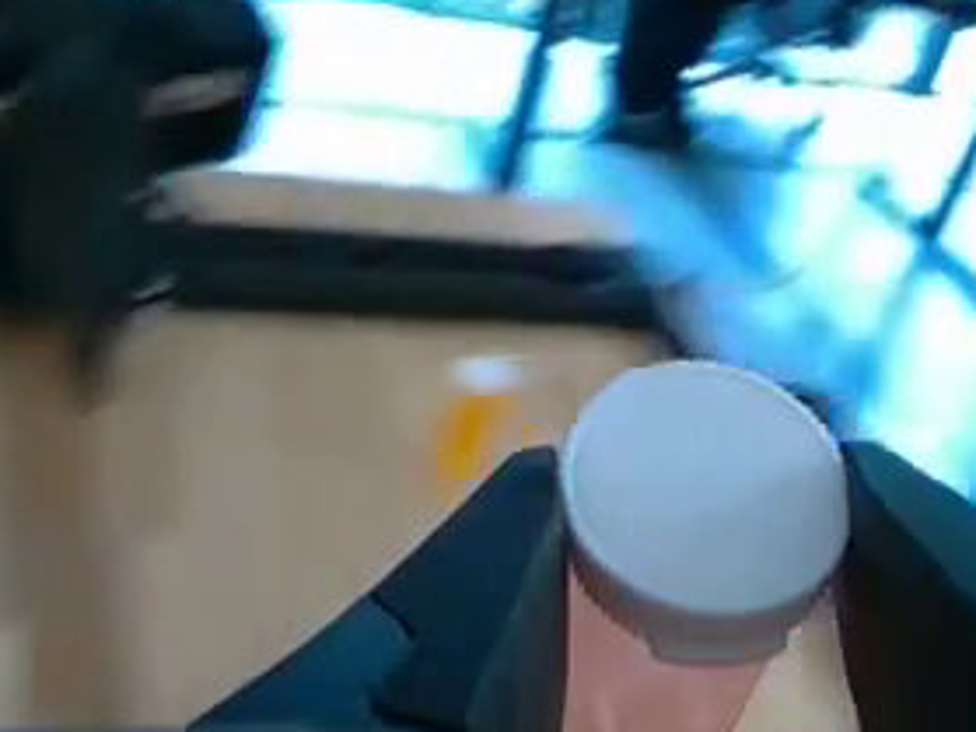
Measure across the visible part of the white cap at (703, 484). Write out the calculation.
Physical size ≈ 2.7 cm
Endpoints: (703, 362), (703, 663)
Size in the image = 663 − 362 = 301 px
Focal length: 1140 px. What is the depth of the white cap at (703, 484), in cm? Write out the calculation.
Distance = focal length × physical size / size in the image = 1140 × 2.7 / 301 = 10.2 cm
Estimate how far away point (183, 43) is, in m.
0.311
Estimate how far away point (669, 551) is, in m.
0.095
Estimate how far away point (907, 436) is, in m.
2.434
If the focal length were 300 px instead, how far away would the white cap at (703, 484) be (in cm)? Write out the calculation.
Distance = focal length × physical size / size in the image = 300 × 2.7 / 301 = 2.7 cm
